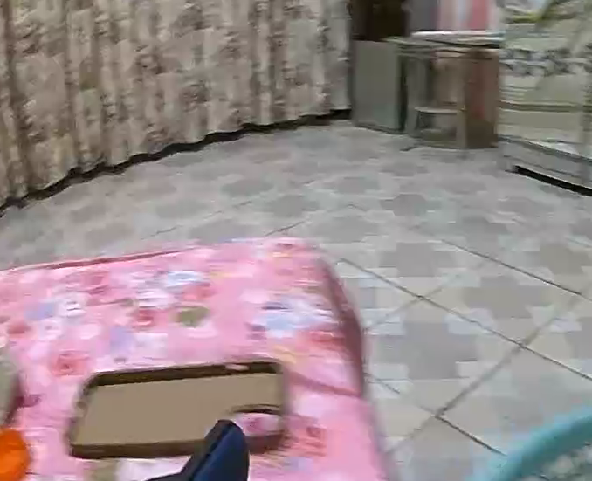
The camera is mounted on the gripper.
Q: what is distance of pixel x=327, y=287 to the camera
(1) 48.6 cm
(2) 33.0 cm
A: 1
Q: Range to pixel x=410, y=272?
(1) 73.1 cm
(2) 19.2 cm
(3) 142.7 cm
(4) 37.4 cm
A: 3
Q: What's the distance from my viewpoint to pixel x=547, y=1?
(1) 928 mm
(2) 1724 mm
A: 2
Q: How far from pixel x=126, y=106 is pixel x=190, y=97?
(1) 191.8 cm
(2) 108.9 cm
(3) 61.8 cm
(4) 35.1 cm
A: 4
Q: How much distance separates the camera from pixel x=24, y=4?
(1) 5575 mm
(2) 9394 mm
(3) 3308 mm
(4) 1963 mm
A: 4
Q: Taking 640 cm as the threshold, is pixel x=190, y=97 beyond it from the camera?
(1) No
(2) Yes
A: 1
